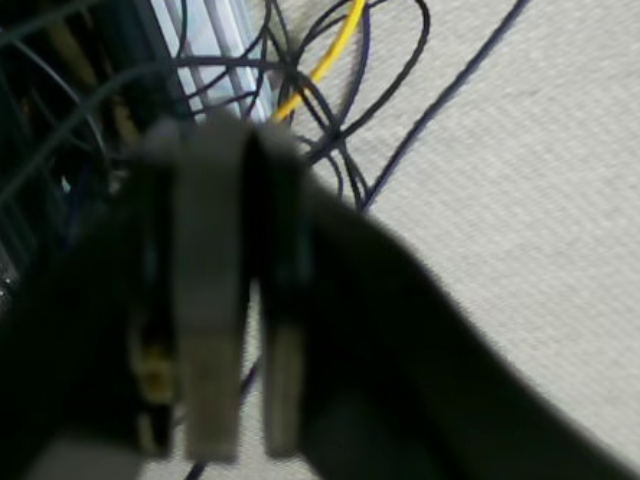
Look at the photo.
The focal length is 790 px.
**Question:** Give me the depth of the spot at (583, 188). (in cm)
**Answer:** 64.7 cm

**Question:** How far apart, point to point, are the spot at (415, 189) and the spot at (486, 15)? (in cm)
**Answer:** 15.1 cm

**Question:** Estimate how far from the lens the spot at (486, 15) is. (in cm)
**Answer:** 56.2 cm

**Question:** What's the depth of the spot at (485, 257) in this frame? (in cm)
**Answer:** 69.6 cm

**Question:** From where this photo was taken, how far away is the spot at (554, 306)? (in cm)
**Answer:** 72.6 cm

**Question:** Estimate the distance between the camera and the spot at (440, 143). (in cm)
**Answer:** 62.5 cm

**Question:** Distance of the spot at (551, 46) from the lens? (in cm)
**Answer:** 57.3 cm

